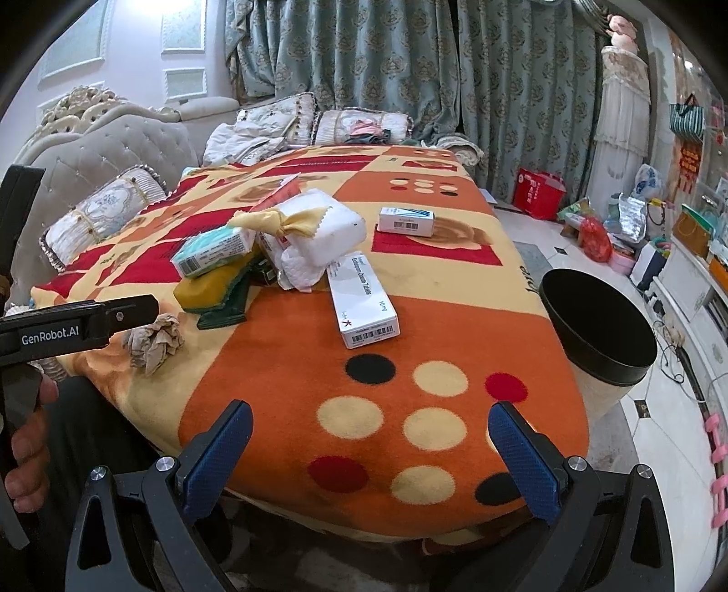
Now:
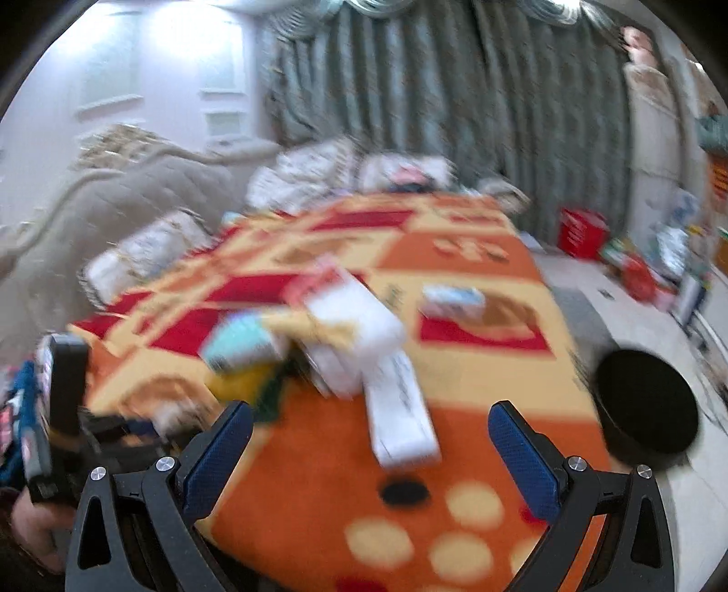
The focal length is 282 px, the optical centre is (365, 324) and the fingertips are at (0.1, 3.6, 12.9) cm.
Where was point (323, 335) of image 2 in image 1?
[287, 225]
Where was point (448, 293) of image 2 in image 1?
[403, 211]
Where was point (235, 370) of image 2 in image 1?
[203, 268]
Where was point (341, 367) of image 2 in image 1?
[302, 259]
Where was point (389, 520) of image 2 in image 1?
[358, 394]
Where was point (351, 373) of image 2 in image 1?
[312, 262]
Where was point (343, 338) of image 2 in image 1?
[307, 224]
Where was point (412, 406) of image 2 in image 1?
[372, 292]
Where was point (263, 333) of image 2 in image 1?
[230, 229]
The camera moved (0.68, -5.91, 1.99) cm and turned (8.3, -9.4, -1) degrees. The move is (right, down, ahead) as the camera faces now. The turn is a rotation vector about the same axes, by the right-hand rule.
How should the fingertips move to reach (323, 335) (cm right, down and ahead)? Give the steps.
Match in image 1: (287, 225)
Lens distortion: too large to triangulate
Depth by eye ≈ 21.0 cm
Right of the camera = (x - centre x) × depth / focal length = (323 - 365) × 21.0 / 282 = -3.1 cm
Down from the camera = (y - centre y) × depth / focal length = (335 - 324) × 21.0 / 282 = 0.8 cm
From the fingertips = (right, down, depth) - fingertips = (-3.1, 0.8, 21.0) - (0.1, 3.6, 12.9) = (-3.2, -2.8, 8.1) cm
Would closing now pinch that exact spot? no
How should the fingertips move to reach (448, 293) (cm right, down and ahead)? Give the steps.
Match in image 1: (403, 211)
Lens distortion: too large to triangulate
Depth by eye ≈ 33.9 cm
Right of the camera ≈ 10.4 cm
Down from the camera ≈ -3.8 cm
From the fingertips = (right, down, depth) - fingertips = (10.4, -3.8, 33.9) - (0.1, 3.6, 12.9) = (10.3, -7.4, 21.0) cm
Would closing now pinch that exact spot? no
